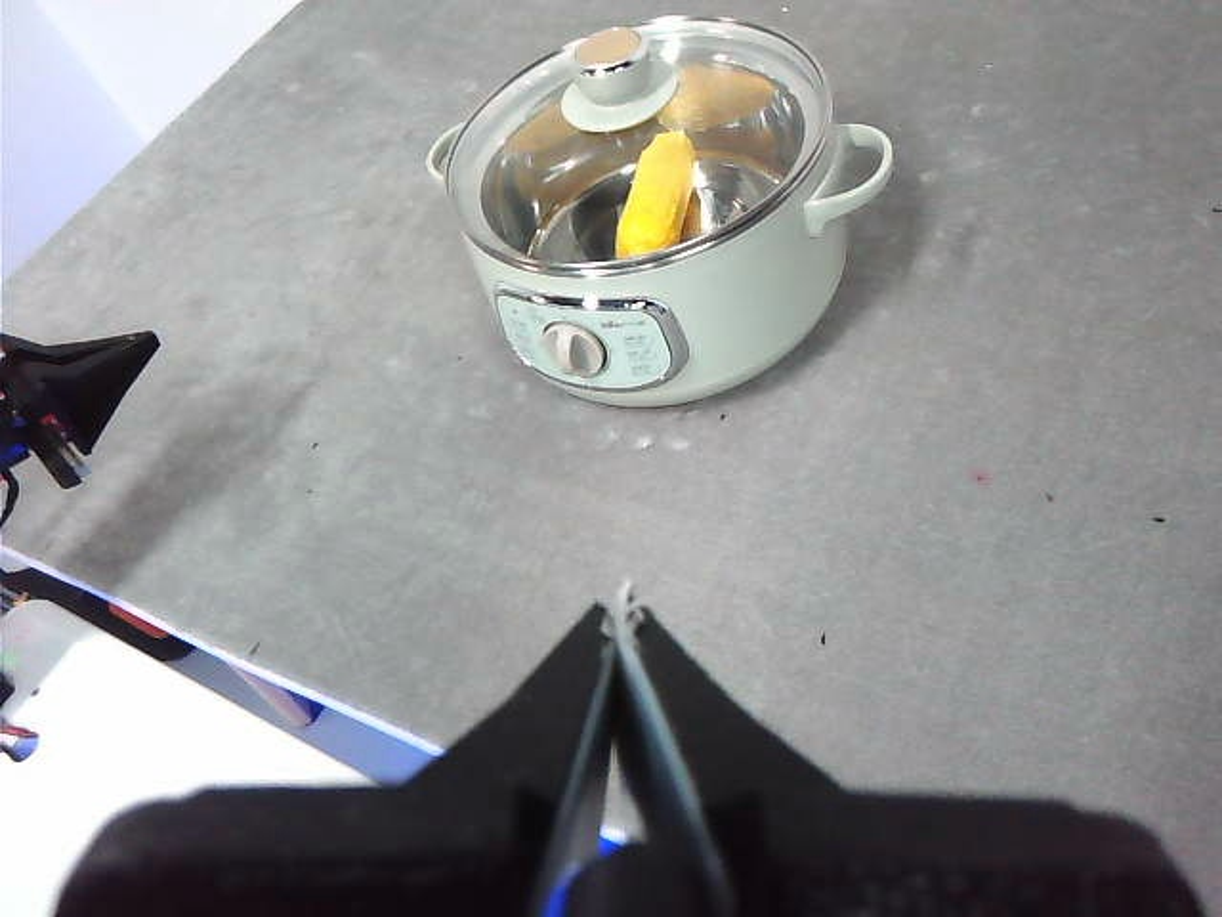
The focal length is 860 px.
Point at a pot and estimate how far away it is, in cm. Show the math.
Location: (657, 287)
Edge pixels: (485, 293), (850, 122)
Span in pixels = √((850 − 485)² + (293 − 122)²) = 403 px
True span ≈ 23.7 cm
Distance from the camera = focal length × true span / span in pixels = 860 × 23.7 / 403 = 50.6 cm
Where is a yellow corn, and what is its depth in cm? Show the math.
Location: (657, 195)
Edge pixels: (631, 188), (689, 205)
Span in pixels = √((689 − 631)² + (205 − 188)²) = 60 px
True span ≈ 3.7 cm
Distance from the camera = focal length × true span / span in pixels = 860 × 3.7 / 60 = 53.0 cm
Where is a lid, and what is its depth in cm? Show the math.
Location: (650, 136)
Edge pixels: (460, 216), (820, 72)
Span in pixels = √((820 − 460)² + (216 − 72)²) = 388 px
True span ≈ 23.2 cm
Distance from the camera = focal length × true span / span in pixels = 860 × 23.2 / 388 = 51.4 cm
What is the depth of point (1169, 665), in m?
0.408
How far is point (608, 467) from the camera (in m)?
0.555
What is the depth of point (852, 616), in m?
0.459
